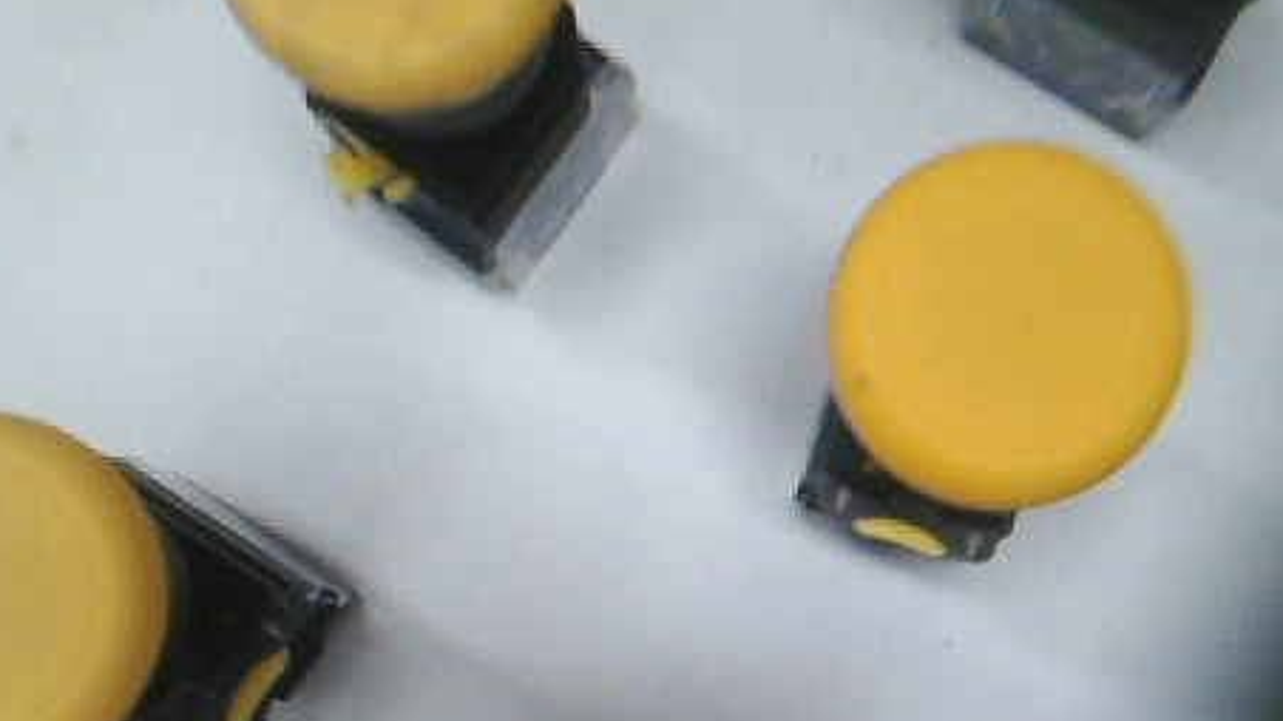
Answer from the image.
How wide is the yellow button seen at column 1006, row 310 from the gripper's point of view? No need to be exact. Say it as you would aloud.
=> four centimetres
